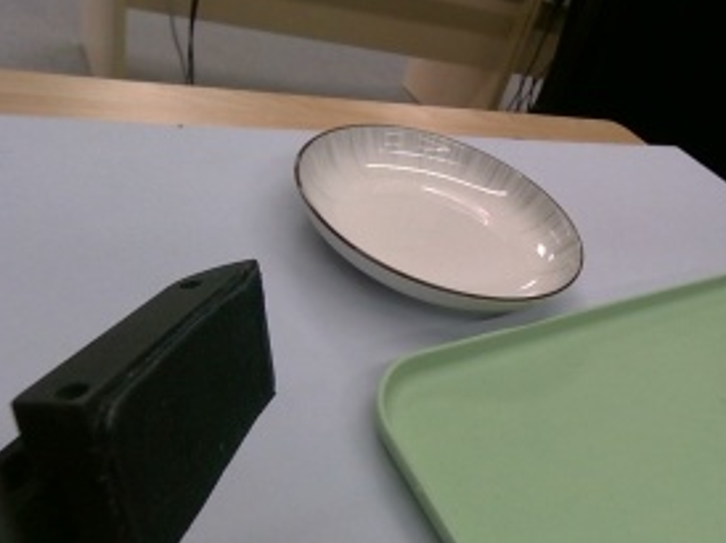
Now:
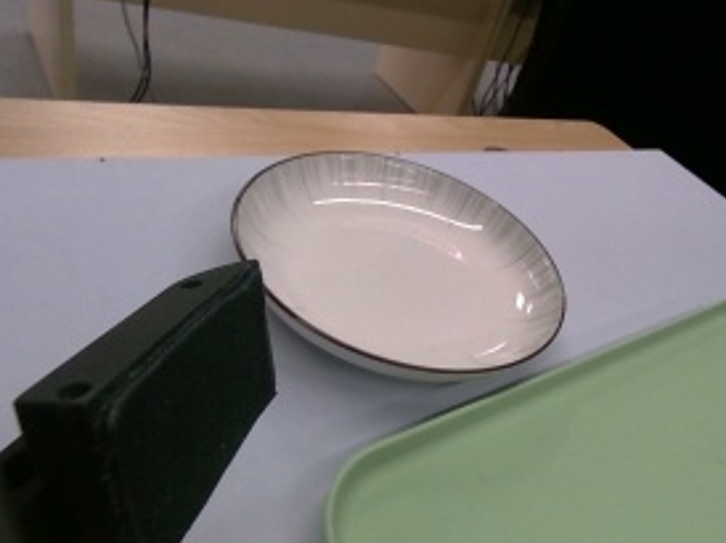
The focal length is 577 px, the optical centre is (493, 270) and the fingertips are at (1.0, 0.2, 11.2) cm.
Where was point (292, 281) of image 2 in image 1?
[343, 227]
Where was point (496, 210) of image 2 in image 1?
[522, 181]
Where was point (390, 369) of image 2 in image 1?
[434, 295]
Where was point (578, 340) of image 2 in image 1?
[596, 295]
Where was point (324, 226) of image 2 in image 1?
[370, 185]
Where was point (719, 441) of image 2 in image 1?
[723, 384]
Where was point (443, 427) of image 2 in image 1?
[477, 347]
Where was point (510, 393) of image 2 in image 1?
[534, 326]
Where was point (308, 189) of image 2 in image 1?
[356, 154]
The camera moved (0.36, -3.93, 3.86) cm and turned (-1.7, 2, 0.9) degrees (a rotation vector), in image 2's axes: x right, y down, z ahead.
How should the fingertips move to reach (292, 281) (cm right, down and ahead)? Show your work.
In image 1: (343, 227)
Lens distortion: small
Without the rotation = (343, 227) rotated by (1.7, -2, -0.9) degrees = (320, 212)
Disparity in y = 212 − 281 = -69 px
Pixels from centre = 212 − 270 = -58 px
Depth = (focal length × move down − pixels from centre × move ahead) / disparity = (577 × (-3.93) − (-58) × 3.86) / (-69) = (-2267.61 − (-223.88)) / (-69) = -2043.73 / (-69) = 29.6 cm
Right of the camera = (x − centre x) × depth / focal length = (292 − 493) × 29.6 / 577 = -10.3 cm
Down from the camera = (y − centre y) × depth / focal length = (281 − 270) × 29.6 / 577 = 0.6 cm
From the fingertips = (right, down, depth) − fingertips = (-10.3, 0.6, 29.6) − (1.0, 0.2, 11.2) = (-11.3, 0.4, 18.4) cm
Would the fingertips close on that exact spot? no
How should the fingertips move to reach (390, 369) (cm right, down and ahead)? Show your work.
In image 1: (434, 295)
Lens distortion: small
Without the rotation = (434, 295) rotated by (1.7, -2, -0.9) degrees = (414, 279)
Disparity in y = 279 − 369 = -90 px
Pixels from centre = 279 − 270 = 9 px
Depth = (focal length × move down − pixels from centre × move ahead) / disparity = (577 × (-3.93) − 9 × 3.86) / (-90) = (-2267.61 − 34.74) / (-90) = -2302.35 / (-90) = 25.6 cm
Right of the camera = (x − centre x) × depth / focal length = (390 − 493) × 25.6 / 577 = -4.6 cm
Down from the camera = (y − centre y) × depth / focal length = (369 − 270) × 25.6 / 577 = 4.4 cm
From the fingertips = (right, down, depth) − fingertips = (-4.6, 4.4, 25.6) − (1.0, 0.2, 11.2) = (-5.6, 4.2, 14.4) cm
Would the fingertips close on that exact spot? no
